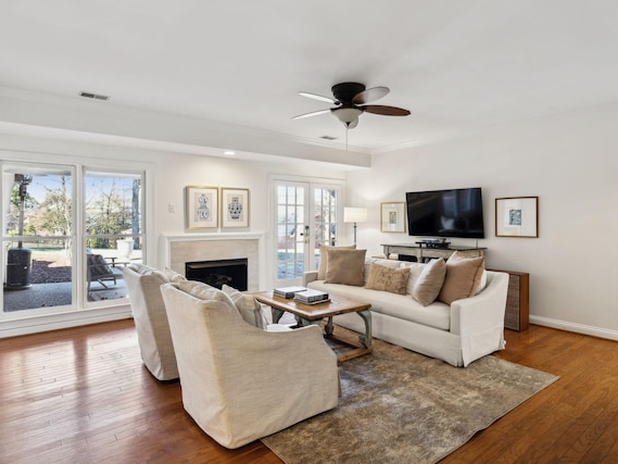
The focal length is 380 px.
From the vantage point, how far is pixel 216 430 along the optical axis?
2234 millimetres

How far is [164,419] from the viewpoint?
253cm

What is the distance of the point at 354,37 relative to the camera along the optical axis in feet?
8.56

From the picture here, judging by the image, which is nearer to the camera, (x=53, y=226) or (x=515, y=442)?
(x=515, y=442)

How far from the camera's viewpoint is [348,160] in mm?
6486

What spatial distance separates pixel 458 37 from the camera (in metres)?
2.60

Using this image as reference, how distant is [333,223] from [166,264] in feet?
10.7

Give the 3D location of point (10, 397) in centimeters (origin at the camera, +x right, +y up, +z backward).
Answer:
(-224, -124, -284)

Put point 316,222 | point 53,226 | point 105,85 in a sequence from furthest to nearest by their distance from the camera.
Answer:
point 316,222
point 53,226
point 105,85

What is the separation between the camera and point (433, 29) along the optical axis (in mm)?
2496

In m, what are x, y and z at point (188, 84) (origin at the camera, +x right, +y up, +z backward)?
(-1.11, 1.36, -3.50)

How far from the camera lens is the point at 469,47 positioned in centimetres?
275

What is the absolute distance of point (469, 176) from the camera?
5.38 m

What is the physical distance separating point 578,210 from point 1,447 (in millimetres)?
5539

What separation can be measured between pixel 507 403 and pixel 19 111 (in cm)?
495

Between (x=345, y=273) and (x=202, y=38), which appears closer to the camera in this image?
(x=202, y=38)

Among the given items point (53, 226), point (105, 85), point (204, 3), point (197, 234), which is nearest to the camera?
point (204, 3)

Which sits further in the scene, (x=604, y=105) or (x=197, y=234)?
(x=197, y=234)

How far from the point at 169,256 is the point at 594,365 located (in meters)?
4.91

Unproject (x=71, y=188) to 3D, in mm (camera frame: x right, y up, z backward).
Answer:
(-2917, 533, -4650)

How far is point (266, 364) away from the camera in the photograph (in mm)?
2272

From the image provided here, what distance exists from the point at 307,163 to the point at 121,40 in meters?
3.78

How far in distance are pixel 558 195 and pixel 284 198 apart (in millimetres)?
3947
